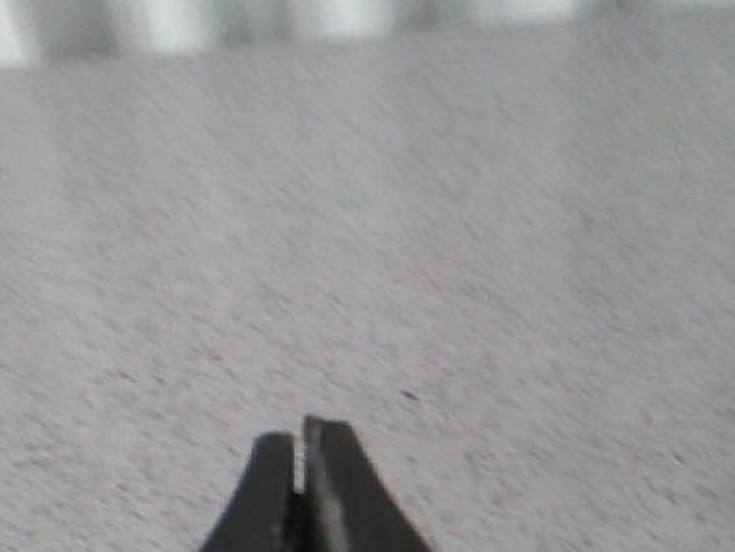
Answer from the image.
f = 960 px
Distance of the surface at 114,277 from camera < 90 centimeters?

yes

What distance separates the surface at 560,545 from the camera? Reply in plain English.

The surface at 560,545 sits about 33.3 centimeters away.

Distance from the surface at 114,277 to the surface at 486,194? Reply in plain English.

It's about 19.8 centimeters.

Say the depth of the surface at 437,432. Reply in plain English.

Looks like 37.5 centimeters.

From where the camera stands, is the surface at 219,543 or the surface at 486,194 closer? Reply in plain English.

the surface at 219,543

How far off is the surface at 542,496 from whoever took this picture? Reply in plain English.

34.9 centimeters from the camera.

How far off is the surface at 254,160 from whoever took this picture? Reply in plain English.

It's 55.1 centimeters away.

